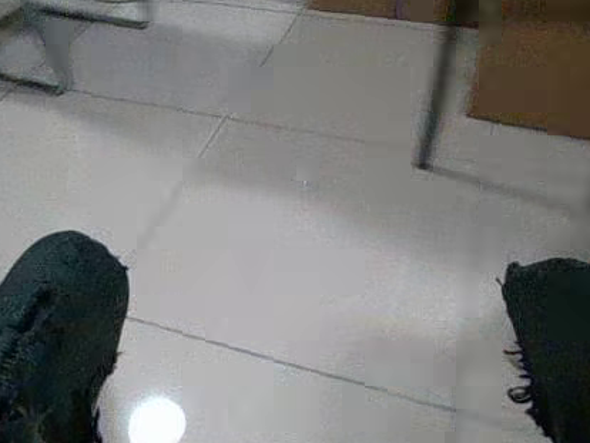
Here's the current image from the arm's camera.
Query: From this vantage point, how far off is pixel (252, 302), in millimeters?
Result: Seen from the camera, pixel (252, 302) lies at a depth of 900 millimeters.
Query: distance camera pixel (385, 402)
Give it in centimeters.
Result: In camera coordinates, pixel (385, 402) has a depth of 78.6 centimeters.
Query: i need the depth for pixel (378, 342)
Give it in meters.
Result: In camera coordinates, pixel (378, 342) has a depth of 0.851 meters.
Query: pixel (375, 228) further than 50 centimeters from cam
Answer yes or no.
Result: yes
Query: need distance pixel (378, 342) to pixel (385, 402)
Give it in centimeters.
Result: The Euclidean distance from pixel (378, 342) to pixel (385, 402) measures 9.4 centimeters.
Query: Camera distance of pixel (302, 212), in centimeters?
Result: The camera sees pixel (302, 212) at a depth of 103.1 centimeters.
